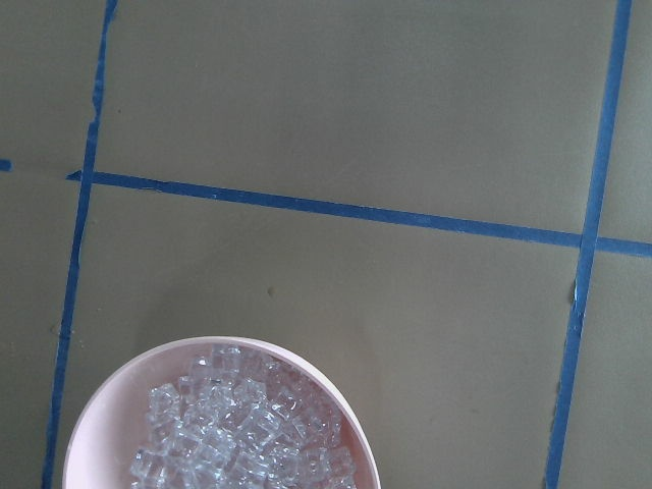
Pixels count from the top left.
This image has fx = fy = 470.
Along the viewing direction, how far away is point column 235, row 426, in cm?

33.9 centimeters

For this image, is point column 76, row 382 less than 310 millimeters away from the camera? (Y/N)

N

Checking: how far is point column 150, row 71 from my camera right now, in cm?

39.1 centimeters

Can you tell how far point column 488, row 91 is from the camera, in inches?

14.1 inches

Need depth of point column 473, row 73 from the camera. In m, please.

0.360 meters

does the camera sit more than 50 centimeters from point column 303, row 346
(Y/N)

N

